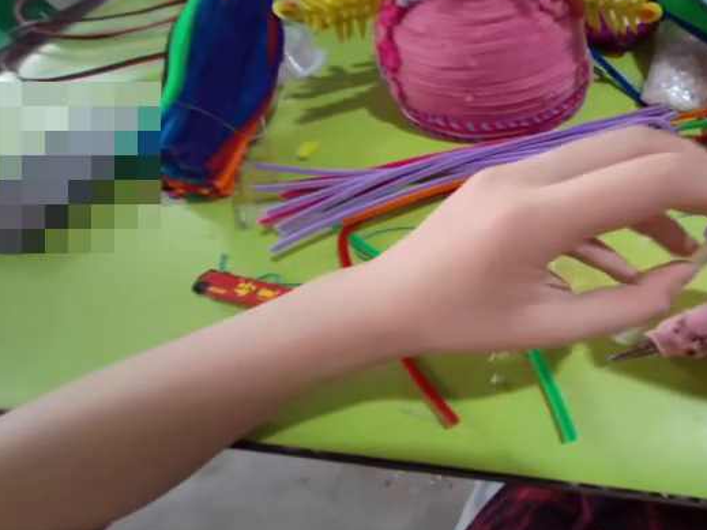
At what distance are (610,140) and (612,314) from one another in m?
0.068

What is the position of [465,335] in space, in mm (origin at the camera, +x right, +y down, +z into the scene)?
(33, 29, 131)

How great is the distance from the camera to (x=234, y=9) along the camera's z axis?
42.9 centimetres

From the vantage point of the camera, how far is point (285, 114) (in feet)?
1.422

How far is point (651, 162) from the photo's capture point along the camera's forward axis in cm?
8.5

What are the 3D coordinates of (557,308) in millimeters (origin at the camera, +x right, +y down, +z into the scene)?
(57, 17, 115)

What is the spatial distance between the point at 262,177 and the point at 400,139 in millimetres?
110

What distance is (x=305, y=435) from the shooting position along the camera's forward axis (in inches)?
9.37

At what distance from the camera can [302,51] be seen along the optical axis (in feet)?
1.551

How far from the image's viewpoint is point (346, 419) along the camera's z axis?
0.235 meters

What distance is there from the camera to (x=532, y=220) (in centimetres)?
10.0

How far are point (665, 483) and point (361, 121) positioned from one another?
398 mm

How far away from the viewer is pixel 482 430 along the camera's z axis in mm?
198

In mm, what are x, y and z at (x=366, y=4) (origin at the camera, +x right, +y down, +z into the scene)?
(12, -251, 346)

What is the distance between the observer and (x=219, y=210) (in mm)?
381
